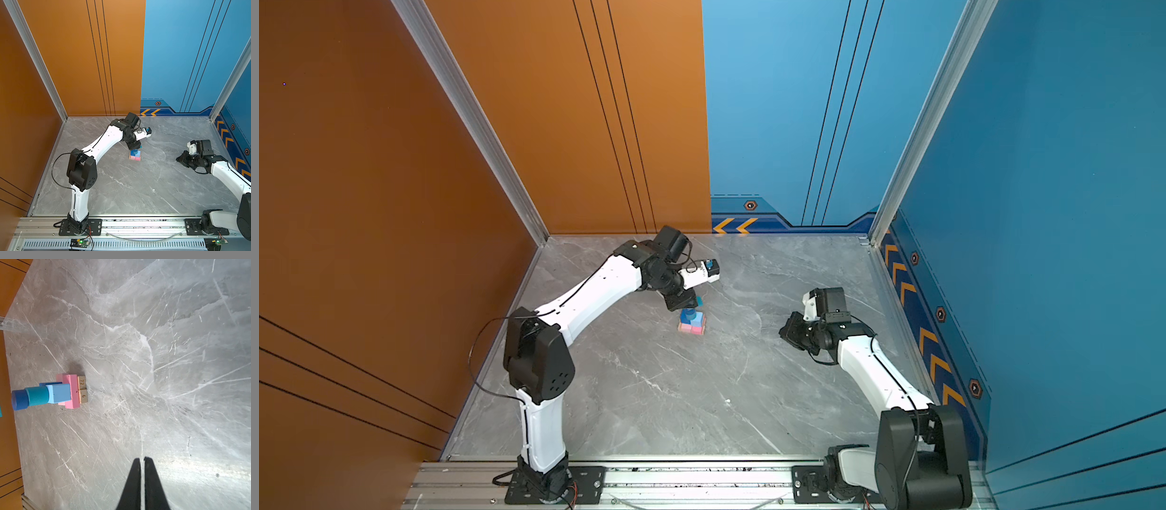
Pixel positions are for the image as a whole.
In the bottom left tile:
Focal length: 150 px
the light-blue cube @ [59, 393] distance to camera ... 27.5 cm
the teal cylinder @ [38, 396] distance to camera ... 26.6 cm
the dark-blue cylinder @ [19, 399] distance to camera ... 25.1 cm
the surface at [246, 500] distance to camera ... 13.4 cm
the surface at [117, 278] distance to camera ... 22.7 cm
